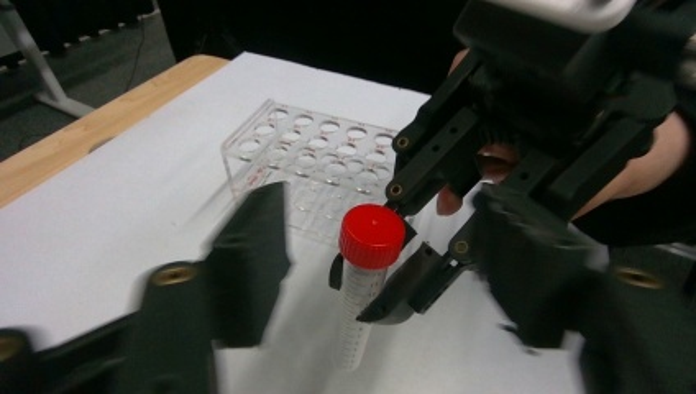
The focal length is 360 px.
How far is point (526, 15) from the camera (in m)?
0.102
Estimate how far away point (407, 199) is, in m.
0.149
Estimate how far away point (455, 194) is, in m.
0.174
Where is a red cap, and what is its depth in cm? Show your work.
Location: (373, 230)
Endpoints: (340, 236), (404, 236)
Size in the image = 404 − 340 = 64 px
True size ≈ 2.1 cm
Distance = focal length × true size ÷ size in the image = 360 × 2.1 ÷ 64 = 11.8 cm
